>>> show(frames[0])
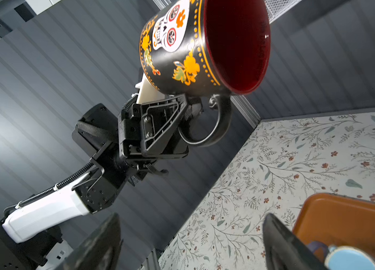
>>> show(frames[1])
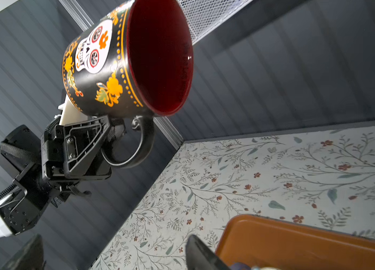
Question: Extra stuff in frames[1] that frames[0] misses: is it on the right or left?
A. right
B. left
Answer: A. right

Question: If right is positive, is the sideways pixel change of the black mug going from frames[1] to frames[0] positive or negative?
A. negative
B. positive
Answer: B. positive

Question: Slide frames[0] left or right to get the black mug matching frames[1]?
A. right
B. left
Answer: B. left

